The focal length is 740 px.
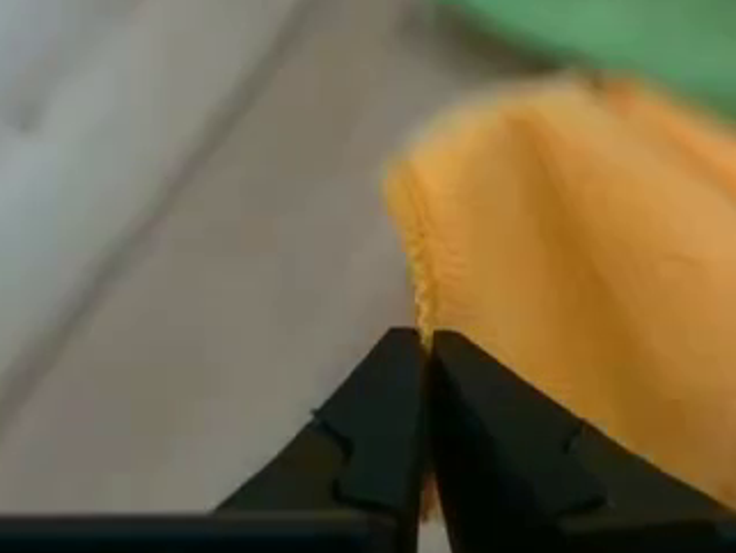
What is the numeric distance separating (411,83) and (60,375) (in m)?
0.113

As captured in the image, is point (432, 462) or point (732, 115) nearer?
point (432, 462)

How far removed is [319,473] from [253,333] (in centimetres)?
11.1

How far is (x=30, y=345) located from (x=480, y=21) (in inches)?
5.56

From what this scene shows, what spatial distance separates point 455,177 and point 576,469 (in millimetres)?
82

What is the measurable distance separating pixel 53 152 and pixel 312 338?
0.081 meters

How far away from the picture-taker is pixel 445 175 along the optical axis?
139mm

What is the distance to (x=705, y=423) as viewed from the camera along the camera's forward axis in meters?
0.140

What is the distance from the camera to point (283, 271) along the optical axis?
0.179m

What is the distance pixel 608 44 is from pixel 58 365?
15.3 cm

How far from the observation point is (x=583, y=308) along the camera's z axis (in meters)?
0.146

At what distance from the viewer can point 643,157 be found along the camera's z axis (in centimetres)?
14.9

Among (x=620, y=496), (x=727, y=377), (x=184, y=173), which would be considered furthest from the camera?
(x=184, y=173)

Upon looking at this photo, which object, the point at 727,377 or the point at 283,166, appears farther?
the point at 283,166

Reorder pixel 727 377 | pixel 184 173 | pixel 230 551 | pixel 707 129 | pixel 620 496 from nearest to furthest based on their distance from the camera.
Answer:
pixel 230 551 → pixel 620 496 → pixel 727 377 → pixel 707 129 → pixel 184 173

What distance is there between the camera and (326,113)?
0.191m

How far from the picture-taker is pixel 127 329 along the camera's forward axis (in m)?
0.173

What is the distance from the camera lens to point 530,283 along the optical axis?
14.5cm

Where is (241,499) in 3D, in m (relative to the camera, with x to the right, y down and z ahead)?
(-0.010, 0.018, 0.062)

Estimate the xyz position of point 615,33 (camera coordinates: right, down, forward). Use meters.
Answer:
(0.062, -0.061, 0.183)

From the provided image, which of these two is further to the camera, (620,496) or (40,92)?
(40,92)

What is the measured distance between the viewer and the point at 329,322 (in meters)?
0.176

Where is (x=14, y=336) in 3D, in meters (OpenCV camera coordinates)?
(-0.082, 0.014, 0.172)
